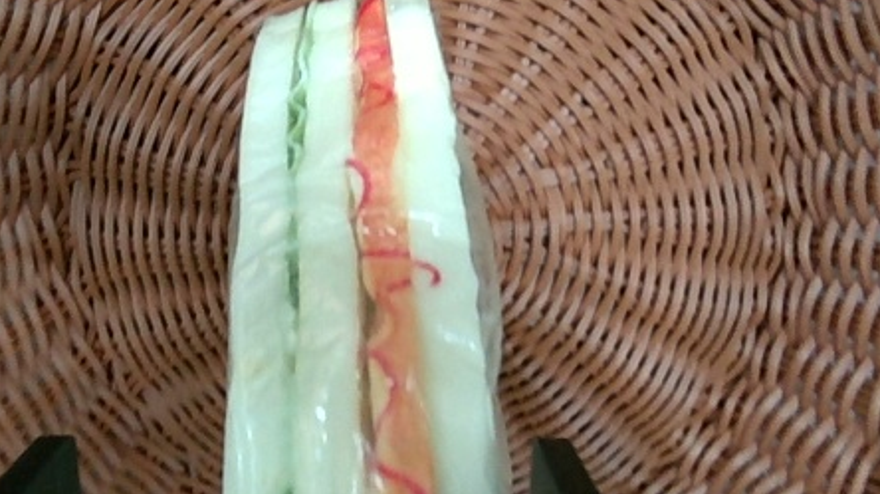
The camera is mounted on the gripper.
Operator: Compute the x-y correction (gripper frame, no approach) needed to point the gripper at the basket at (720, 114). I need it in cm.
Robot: right by 12 cm and up by 7 cm
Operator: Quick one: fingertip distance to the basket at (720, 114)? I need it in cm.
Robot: 15 cm
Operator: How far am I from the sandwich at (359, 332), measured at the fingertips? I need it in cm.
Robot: 3 cm
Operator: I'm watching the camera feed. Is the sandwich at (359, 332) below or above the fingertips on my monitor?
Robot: above
